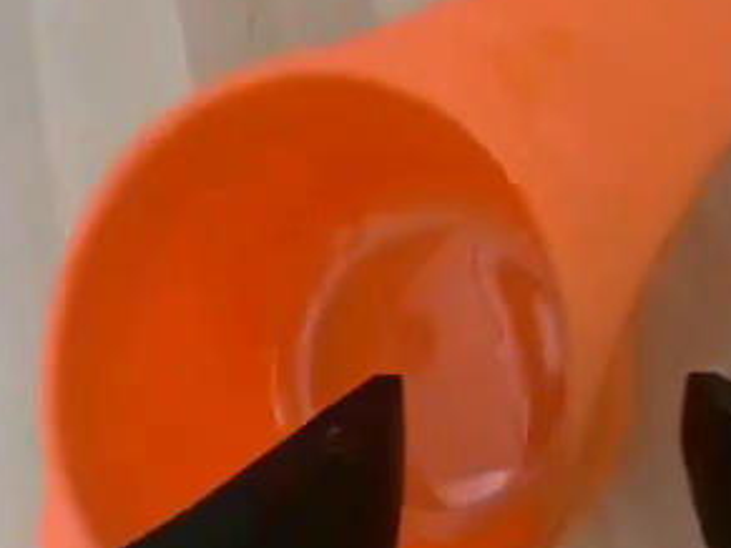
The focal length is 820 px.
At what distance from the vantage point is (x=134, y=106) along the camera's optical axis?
0.201 meters

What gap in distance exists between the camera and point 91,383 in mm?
131

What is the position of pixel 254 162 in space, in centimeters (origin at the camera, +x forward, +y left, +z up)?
(13.1, 1.7, 1.8)

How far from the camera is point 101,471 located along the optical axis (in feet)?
0.421

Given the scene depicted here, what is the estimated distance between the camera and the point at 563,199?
0.091m

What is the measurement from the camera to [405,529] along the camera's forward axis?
0.136m

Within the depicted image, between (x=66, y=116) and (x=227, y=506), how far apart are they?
0.164 metres

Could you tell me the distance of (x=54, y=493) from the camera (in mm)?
125

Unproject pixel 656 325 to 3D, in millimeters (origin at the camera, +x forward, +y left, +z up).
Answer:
(134, -50, -9)

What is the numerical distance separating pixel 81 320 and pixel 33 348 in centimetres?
8.7

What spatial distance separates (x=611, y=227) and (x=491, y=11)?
0.103 feet

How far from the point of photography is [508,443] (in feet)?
0.456

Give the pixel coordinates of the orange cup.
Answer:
[393, 365]

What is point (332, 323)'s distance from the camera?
6.10 inches

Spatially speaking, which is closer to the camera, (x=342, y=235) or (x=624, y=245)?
(x=624, y=245)

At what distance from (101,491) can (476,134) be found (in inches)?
3.05

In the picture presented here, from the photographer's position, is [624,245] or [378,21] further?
[378,21]

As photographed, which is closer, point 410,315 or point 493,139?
point 493,139
